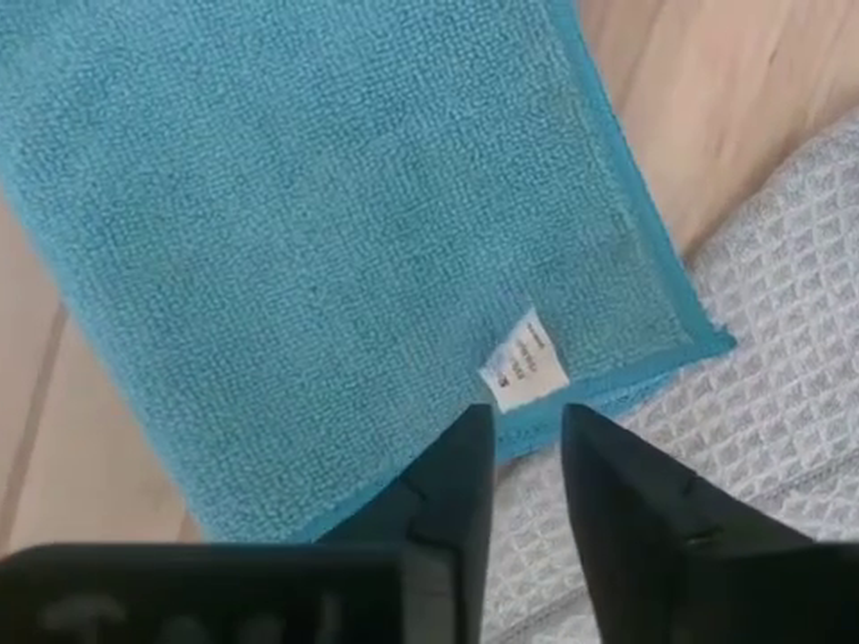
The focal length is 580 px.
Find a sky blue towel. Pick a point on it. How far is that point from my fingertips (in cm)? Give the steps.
Where the fingertips would meet: pixel (527, 424), depth: about 10.9 cm
Sky blue towel: pixel (319, 181), depth: about 14.5 cm
Forward = object depth - fingertip depth = 14.5 - 10.9 = 3.6 cm
Right of the fingertips: about -4.9 cm
Down from the fingertips: about -5.4 cm
Straight-line distance = sqrt(forward^2 + right^2 + down^2) = sqrt(3.6^2 + (-4.9)^2 + (-5.4)^2) = 8.1 cm
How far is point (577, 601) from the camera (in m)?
0.17
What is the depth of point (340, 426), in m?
0.15
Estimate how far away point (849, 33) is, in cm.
15.2
